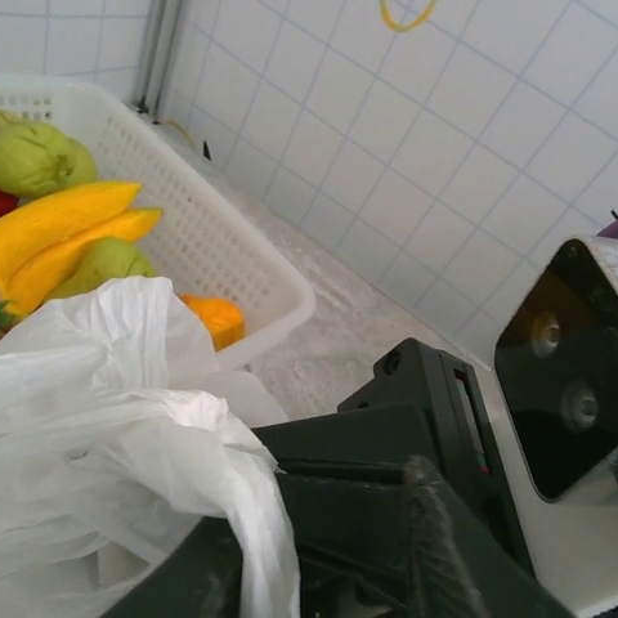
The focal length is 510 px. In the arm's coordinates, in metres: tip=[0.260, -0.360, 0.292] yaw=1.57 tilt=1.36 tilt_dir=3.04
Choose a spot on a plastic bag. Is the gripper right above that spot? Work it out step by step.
Plastic bag: at (104, 451)
Going straight down, the gripper lands at: (317, 507)
Gap right in the picture ~ -0.042 m
Gap up in the picture ~ 0.003 m
Picture right, in the arm's axes = (cos(yaw), sin(yaw)) = (cos(1.57), sin(1.57)) = (0.001, 1.000)
Picture up, in the arm's axes = (-sin(yaw), cos(yaw)) = (-1.000, 0.001)
Move = gap right * picture right + gap up * picture up = -0.042 * (0.001, 1.000) + 0.003 * (-1.000, 0.001) = (-0.003, -0.042) m
Goal = tip + move = (0.260, -0.360) + (-0.003, -0.042) = (0.257, -0.402) m
Distance to move = sqrt((-0.003)**2 + (-0.042)**2) = 0.042 m
Lined up (within 0.02 m)? 0.042 >= 0.02, so no
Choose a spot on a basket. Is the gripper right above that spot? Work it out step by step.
Basket: at (201, 245)
Going straight down, the gripper lands at: (317, 507)
Gap right in the picture ~ -0.039 m
Gap up in the picture ~ 0.340 m
Picture right, in the arm's axes = (cos(yaw), sin(yaw)) = (cos(1.57), sin(1.57)) = (0.001, 1.000)
Picture up, in the arm's axes = (-sin(yaw), cos(yaw)) = (-1.000, 0.001)
Move = gap right * picture right + gap up * picture up = -0.039 * (0.001, 1.000) + 0.340 * (-1.000, 0.001) = (-0.340, -0.039) m
Goal = tip + move = (0.260, -0.360) + (-0.340, -0.039) = (-0.080, -0.399) m
Distance to move = sqrt((-0.340)**2 + (-0.039)**2) = 0.342 m
Lined up (within 0.02 m)? 0.342 >= 0.02, so no
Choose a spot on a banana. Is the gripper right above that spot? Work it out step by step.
Banana: at (56, 263)
Going straight down, the gripper lands at: (317, 507)
Gap right in the picture ~ -0.141 m
Gap up in the picture ~ 0.277 m
Picture right, in the arm's axes = (cos(yaw), sin(yaw)) = (cos(1.57), sin(1.57)) = (0.001, 1.000)
Picture up, in the arm's axes = (-sin(yaw), cos(yaw)) = (-1.000, 0.001)
Move = gap right * picture right + gap up * picture up = -0.141 * (0.001, 1.000) + 0.277 * (-1.000, 0.001) = (-0.277, -0.141) m
Goal = tip + move = (0.260, -0.360) + (-0.277, -0.141) = (-0.017, -0.501) m
Distance to move = sqrt((-0.277)**2 + (-0.141)**2) = 0.311 m
Lined up (within 0.02 m)? 0.311 >= 0.02, so no
